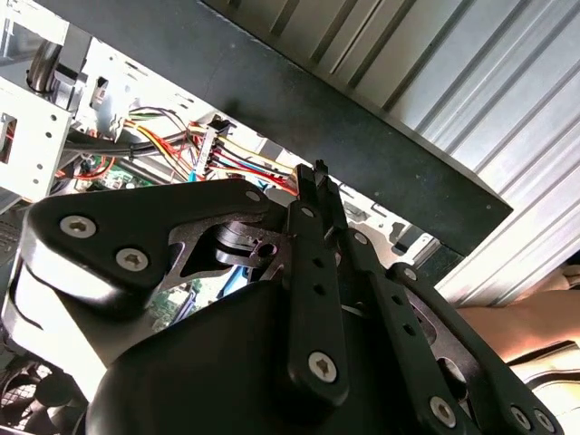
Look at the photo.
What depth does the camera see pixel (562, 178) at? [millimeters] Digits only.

371

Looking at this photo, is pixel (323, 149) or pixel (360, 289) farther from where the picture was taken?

pixel (323, 149)

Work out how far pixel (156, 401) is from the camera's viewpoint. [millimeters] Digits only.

54

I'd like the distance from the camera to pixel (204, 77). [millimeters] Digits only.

154

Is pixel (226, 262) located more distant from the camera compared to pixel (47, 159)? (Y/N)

N

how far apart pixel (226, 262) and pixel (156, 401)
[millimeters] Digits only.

64

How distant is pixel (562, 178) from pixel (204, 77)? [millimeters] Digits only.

390

